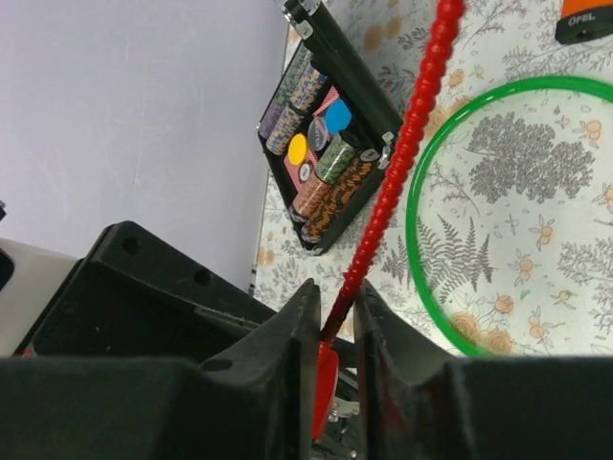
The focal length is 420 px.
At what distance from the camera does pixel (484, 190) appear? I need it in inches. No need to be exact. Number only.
16
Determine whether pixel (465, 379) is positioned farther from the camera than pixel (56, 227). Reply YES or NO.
NO.
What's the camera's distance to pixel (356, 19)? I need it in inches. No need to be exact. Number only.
24
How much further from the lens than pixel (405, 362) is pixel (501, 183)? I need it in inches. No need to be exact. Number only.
13
